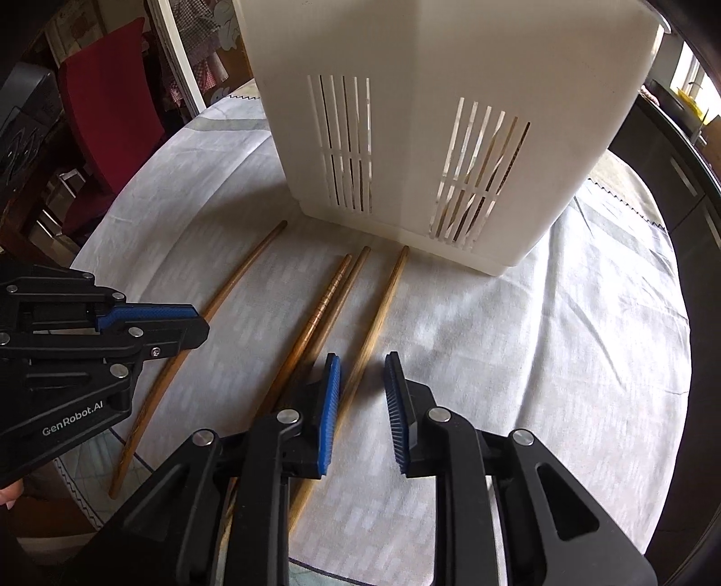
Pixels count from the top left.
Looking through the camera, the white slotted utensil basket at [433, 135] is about 3.2 in away.
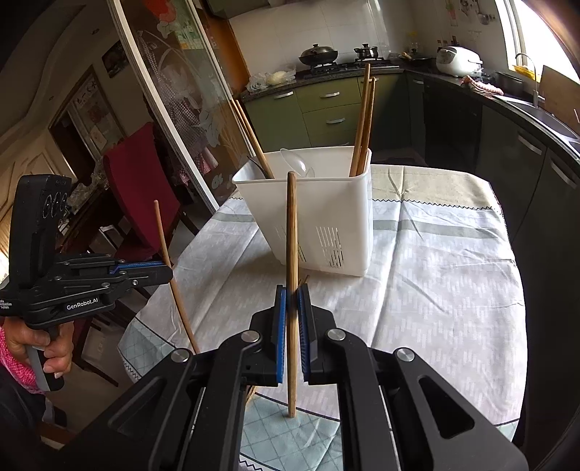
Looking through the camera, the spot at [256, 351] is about 3.0 in away.
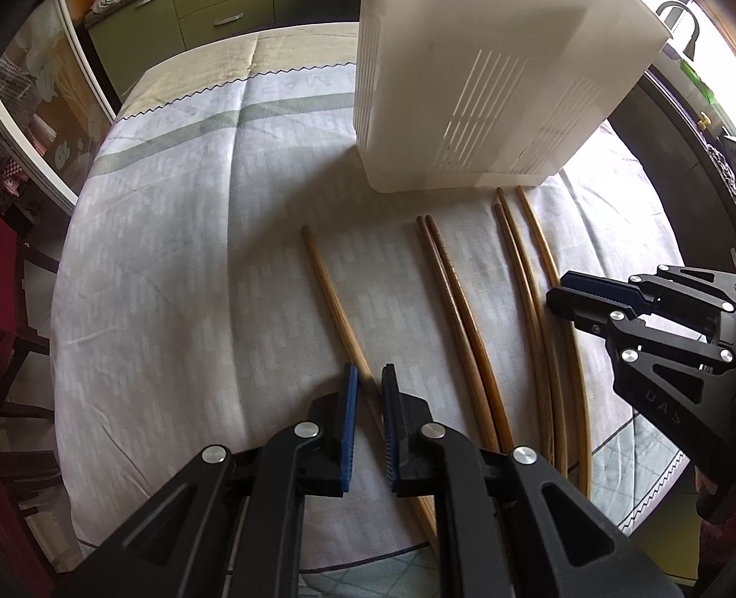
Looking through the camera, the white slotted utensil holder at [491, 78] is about 3.3 in away.
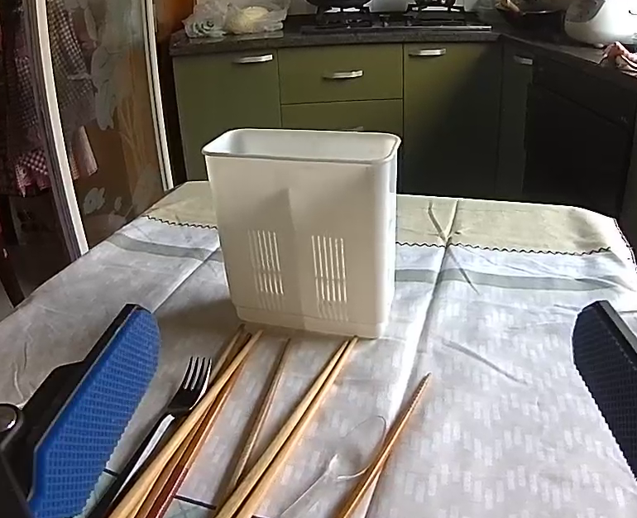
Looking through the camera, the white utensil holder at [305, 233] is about 15.0 in away.
